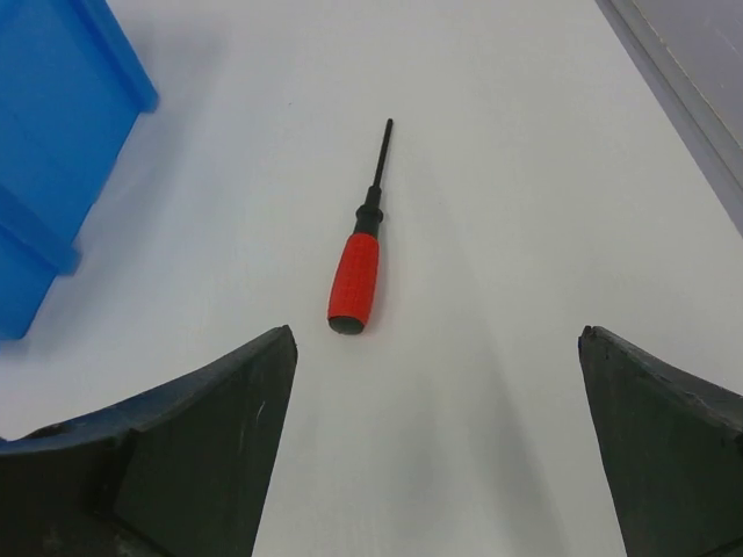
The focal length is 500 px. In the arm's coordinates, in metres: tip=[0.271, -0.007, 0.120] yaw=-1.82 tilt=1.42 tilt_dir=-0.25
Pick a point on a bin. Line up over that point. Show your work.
Bin: pixel (23, 150)
Where the gripper would land: (436, 432)
Gap right in the image ~ -0.211 m
Gap up in the image ~ 0.123 m
Image right, in the arm's axes = (cos(yaw), sin(yaw)) = (cos(-1.82), sin(-1.82)) = (-0.247, -0.969)
Image up, in the arm's axes = (-sin(yaw), cos(yaw)) = (0.969, -0.247)
Move = gap right * image right + gap up * image up = -0.211 * (-0.247, -0.969) + 0.123 * (0.969, -0.247) = (0.171, 0.174) m
Target = tip + move = (0.271, -0.007) + (0.171, 0.174) = (0.442, 0.167) m
Length of the move = sqrt(0.171**2 + 0.174**2) = 0.244 m
Lined up to begin with (within 0.02 m)? 0.244 >= 0.02, so no
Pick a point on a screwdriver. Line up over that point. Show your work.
Screwdriver: pixel (355, 279)
Where the gripper would land: (436, 432)
Gap right in the image ~ -0.044 m
Gap up in the image ~ 0.075 m
Image right, in the arm's axes = (cos(yaw), sin(yaw)) = (cos(-1.82), sin(-1.82)) = (-0.247, -0.969)
Image up, in the arm's axes = (-sin(yaw), cos(yaw)) = (0.969, -0.247)
Move = gap right * image right + gap up * image up = -0.044 * (-0.247, -0.969) + 0.075 * (0.969, -0.247) = (0.084, 0.024) m
Target = tip + move = (0.271, -0.007) + (0.084, 0.024) = (0.355, 0.017) m
Length of the move = sqrt(0.084**2 + 0.024**2) = 0.087 m
Lined up to begin with (within 0.02 m)? 0.087 >= 0.02, so no
